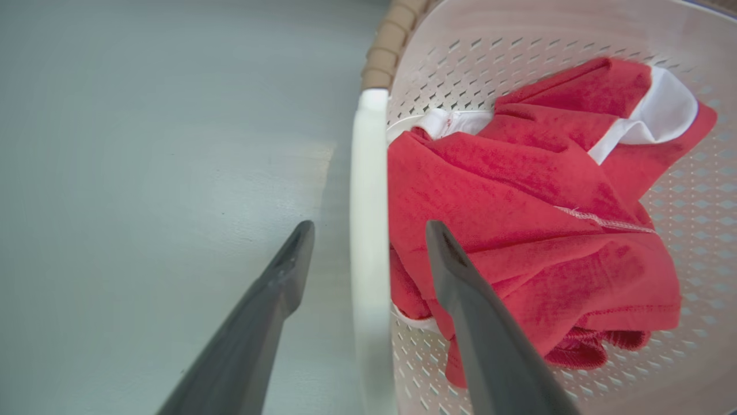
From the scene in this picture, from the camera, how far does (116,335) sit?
0.209 meters

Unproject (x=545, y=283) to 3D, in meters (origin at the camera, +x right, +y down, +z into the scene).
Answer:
(0.096, 0.034, 0.150)

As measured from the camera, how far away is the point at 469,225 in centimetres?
16.3

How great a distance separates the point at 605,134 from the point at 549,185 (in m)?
0.048

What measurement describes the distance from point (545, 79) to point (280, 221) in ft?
0.734

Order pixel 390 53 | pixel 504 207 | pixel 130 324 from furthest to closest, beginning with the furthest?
pixel 130 324, pixel 504 207, pixel 390 53

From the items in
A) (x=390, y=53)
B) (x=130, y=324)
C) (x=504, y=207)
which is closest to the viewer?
(x=390, y=53)

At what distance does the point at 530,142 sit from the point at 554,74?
5.7 centimetres

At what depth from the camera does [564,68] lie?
0.184 meters

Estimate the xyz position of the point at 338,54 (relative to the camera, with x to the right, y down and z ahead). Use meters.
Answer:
(-0.025, -0.139, 0.231)

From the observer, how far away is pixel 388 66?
8.1cm

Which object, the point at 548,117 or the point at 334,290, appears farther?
the point at 334,290

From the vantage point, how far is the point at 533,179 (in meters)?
0.172

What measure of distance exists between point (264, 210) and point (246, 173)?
0.033 metres

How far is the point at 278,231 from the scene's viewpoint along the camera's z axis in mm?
231

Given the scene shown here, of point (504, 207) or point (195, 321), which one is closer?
point (504, 207)

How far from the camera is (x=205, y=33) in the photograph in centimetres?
21.1

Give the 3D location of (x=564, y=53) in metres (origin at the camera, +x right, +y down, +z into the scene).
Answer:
(0.122, -0.104, 0.168)

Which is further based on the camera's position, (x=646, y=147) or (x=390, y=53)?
(x=646, y=147)

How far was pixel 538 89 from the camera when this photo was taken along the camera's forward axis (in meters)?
0.193

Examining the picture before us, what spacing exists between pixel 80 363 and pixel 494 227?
31.9 centimetres

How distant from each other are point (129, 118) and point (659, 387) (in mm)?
414

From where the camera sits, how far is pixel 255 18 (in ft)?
0.716
